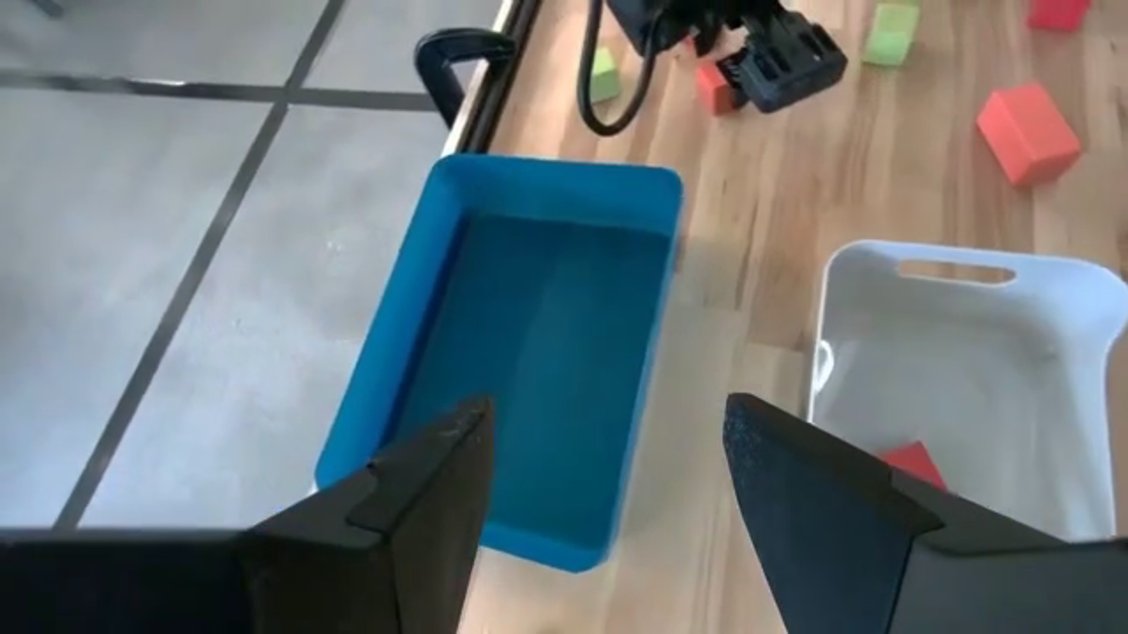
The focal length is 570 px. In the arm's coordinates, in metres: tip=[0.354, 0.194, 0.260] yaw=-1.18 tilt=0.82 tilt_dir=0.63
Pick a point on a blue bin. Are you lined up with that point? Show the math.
Blue bin: at (527, 353)
Going straight down, the gripper lands at: (695, 536)
Gap right in the picture ≈ -0.107 m
Gap up in the picture ≈ 0.127 m
Picture right, in the arm's axes = (cos(yaw), sin(yaw)) = (cos(-1.18), sin(-1.18)) = (0.381, -0.925)
Picture up, in the arm's axes = (-sin(yaw), cos(yaw)) = (0.925, 0.381)
Move = gap right · picture right + gap up · picture up = -0.107 · (0.381, -0.925) + 0.127 · (0.925, 0.381) = (0.077, 0.147) m
Target = tip + move = (0.354, 0.194) + (0.077, 0.147) = (0.431, 0.341) m
Distance to move = √(0.077² + 0.147²) = 0.166 m
Lined up (within 0.02 m)? 0.166 ≥ 0.02, so no
